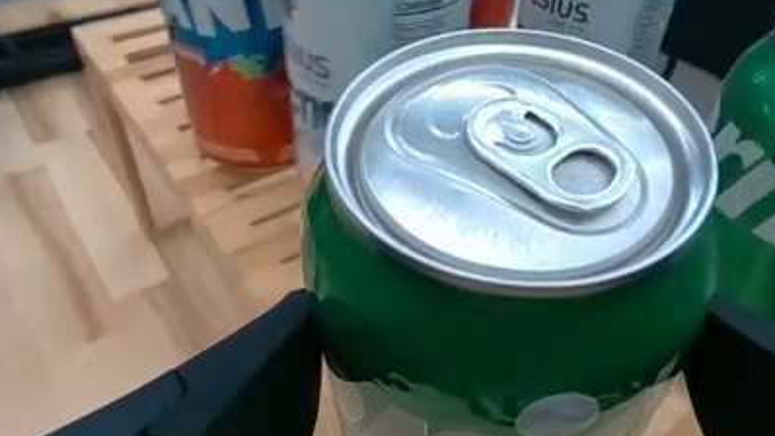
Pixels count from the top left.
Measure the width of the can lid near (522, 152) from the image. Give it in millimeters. The real width of the can lid near (522, 152) is roughly 53 millimeters.
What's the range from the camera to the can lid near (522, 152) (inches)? In this image, the depth of the can lid near (522, 152) is roughly 3.4 inches.
